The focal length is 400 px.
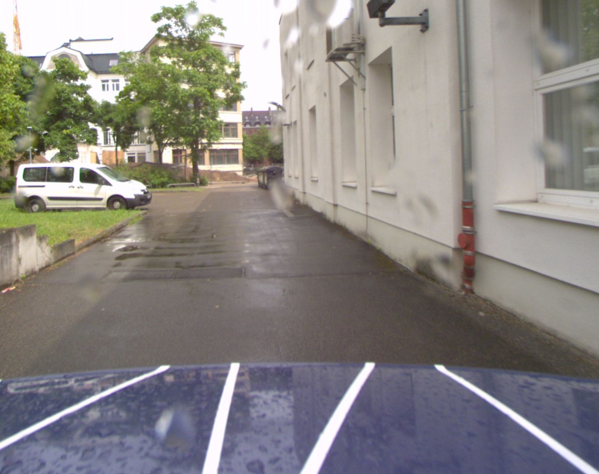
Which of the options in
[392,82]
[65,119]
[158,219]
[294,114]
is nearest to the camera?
[392,82]

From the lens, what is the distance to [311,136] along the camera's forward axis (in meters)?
13.0

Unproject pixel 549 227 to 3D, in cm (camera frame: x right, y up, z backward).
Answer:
(232, 13, -427)

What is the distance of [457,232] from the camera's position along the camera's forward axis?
4883 mm

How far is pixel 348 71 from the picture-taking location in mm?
8250

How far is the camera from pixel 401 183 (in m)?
6.18

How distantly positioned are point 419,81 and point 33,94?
100 feet

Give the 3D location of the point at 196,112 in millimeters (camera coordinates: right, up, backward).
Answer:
(-7655, 9055, -27486)

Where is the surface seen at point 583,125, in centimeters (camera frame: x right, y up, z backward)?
(261, 108, -409)

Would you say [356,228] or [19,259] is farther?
[356,228]

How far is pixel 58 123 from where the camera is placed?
25.4m

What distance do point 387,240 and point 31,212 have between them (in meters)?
12.6

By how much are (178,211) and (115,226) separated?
4331 millimetres

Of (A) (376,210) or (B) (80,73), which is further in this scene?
(B) (80,73)

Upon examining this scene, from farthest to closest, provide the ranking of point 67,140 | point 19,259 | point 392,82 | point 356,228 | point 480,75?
point 67,140 → point 356,228 → point 392,82 → point 19,259 → point 480,75

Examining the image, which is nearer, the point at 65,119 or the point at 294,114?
the point at 294,114

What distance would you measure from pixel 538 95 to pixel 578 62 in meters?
0.44

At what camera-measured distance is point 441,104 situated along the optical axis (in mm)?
4786

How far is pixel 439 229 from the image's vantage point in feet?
16.9

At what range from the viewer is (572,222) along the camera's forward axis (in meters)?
3.99

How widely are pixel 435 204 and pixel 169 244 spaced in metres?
6.00

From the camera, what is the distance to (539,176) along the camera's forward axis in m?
4.28

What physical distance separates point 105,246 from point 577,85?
29.7 feet
